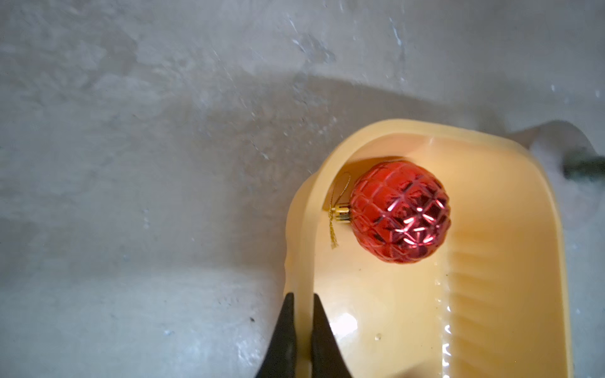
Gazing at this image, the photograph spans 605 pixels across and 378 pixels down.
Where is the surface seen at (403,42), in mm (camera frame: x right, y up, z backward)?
(94, 125, -194)

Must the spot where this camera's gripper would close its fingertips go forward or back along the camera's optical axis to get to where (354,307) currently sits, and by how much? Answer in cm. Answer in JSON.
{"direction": "forward", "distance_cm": 5.7}

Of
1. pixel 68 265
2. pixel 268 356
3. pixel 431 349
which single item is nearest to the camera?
pixel 268 356

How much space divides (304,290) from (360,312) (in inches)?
4.03

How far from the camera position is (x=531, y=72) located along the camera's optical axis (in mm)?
227

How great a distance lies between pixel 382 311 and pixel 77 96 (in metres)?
0.251

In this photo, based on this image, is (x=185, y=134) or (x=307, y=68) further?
(x=307, y=68)

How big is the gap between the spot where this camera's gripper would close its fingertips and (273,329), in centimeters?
7.4

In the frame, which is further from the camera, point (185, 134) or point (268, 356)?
point (185, 134)

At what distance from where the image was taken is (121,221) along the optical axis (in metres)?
0.136

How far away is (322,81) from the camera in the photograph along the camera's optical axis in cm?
17.4

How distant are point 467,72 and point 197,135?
10.00 inches

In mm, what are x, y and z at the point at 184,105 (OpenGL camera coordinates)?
(-83, 54, -150)

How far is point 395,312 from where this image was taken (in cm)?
16.4

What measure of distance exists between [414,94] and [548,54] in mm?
187

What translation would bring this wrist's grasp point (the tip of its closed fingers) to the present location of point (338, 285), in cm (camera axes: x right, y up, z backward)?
(2.6, -1.4, -5.2)

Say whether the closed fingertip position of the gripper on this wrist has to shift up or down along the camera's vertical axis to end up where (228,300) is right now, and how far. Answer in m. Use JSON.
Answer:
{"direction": "down", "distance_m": 0.023}

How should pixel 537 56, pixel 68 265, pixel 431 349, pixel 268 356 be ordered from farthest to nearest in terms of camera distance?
pixel 537 56 > pixel 431 349 > pixel 68 265 > pixel 268 356

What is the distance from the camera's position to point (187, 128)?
0.489ft

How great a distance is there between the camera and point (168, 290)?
13.9 cm

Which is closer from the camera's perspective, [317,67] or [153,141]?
[153,141]

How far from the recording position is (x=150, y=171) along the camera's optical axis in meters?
0.142

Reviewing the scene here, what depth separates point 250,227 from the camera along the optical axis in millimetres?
153

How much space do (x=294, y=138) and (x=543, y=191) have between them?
0.155 m

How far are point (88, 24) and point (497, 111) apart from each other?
0.348 metres

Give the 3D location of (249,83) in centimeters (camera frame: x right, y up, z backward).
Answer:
(-4.0, 7.4, -16.1)

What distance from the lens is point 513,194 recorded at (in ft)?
0.433
